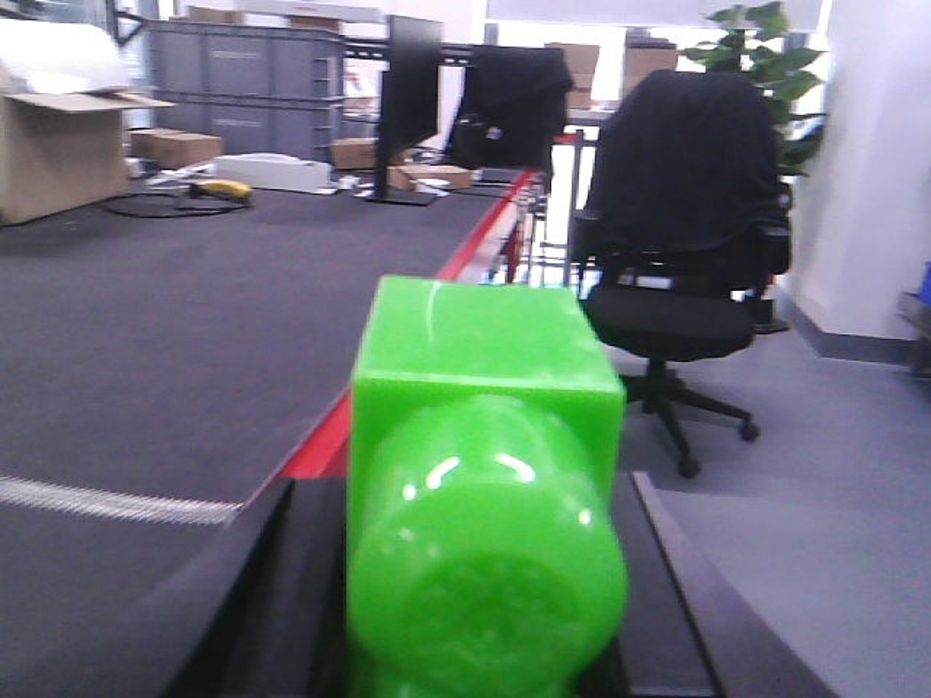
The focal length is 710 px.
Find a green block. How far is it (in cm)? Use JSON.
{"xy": [488, 482], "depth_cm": 7.7}
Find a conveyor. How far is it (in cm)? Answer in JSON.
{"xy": [146, 319], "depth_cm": 100.5}
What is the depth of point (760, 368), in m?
2.98
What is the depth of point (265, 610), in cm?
8.9
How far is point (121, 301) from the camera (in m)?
1.07
